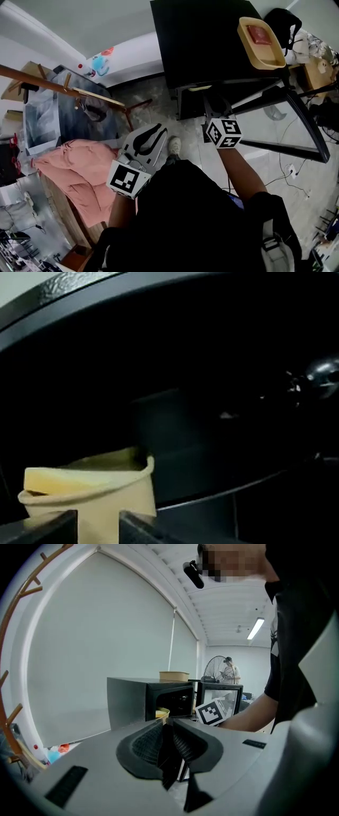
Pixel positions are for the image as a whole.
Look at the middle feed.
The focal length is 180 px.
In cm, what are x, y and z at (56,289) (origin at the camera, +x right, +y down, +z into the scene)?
(-5.5, -6.8, 7.4)

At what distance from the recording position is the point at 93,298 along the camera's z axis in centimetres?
7.8

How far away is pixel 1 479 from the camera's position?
3.65 inches

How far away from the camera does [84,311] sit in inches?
3.09

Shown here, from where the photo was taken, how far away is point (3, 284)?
2.135 ft

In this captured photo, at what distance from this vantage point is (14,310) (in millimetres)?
69

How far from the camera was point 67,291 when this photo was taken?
0.075m

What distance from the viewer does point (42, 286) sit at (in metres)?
0.073

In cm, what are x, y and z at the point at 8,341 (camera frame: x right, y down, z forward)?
(-8.4, -4.1, 6.9)

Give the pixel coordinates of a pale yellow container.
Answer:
(99,520)

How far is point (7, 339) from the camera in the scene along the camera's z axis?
69 mm
